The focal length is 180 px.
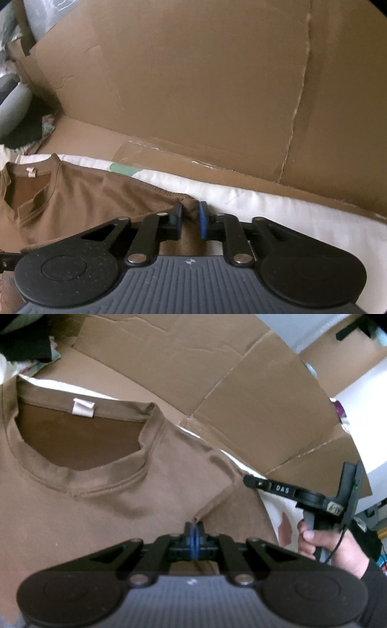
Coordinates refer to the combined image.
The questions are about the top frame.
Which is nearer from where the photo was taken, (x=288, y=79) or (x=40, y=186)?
(x=288, y=79)

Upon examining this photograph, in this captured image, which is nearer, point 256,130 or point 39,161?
point 256,130

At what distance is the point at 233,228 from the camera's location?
0.078 meters

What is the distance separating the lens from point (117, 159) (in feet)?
0.773

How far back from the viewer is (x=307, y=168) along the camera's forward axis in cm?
12.8

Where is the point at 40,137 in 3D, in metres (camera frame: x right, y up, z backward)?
(-0.368, 0.063, -0.320)

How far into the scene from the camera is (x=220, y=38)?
3.59 inches

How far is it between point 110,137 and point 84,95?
9.3cm

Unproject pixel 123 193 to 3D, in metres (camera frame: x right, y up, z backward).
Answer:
(-0.062, -0.027, -0.155)

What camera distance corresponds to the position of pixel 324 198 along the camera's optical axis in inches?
5.45

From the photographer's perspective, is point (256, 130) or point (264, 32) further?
point (256, 130)

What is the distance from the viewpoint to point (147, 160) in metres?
0.222

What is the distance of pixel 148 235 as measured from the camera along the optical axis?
70mm

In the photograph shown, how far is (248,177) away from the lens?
180 millimetres

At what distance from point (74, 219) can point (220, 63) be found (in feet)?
0.670

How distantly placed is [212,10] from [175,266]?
0.130m

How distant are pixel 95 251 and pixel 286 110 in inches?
5.05
